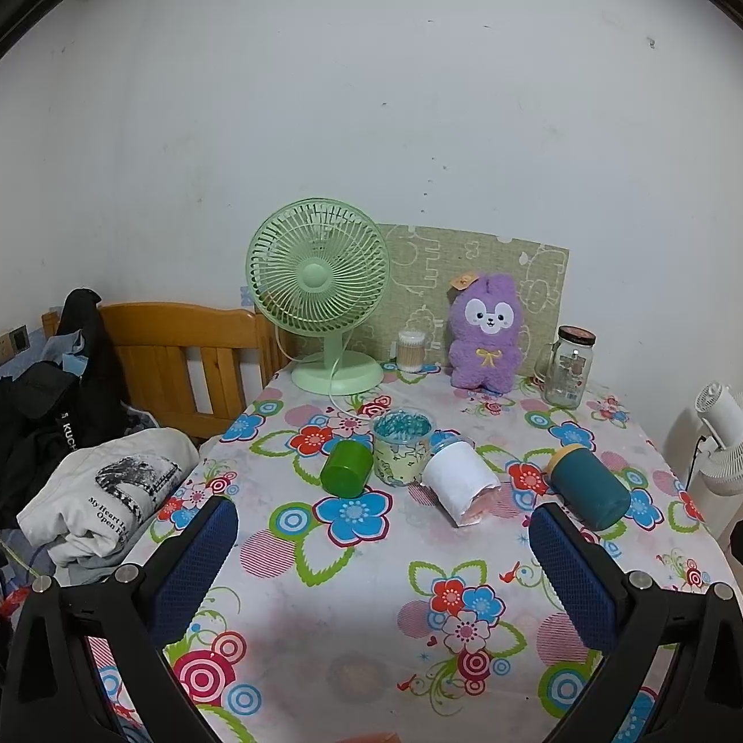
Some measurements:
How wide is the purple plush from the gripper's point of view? about 12.4 cm
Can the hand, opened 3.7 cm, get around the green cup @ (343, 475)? no
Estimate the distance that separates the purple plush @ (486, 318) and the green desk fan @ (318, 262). about 31.8 cm
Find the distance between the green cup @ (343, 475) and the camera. about 37.6 cm
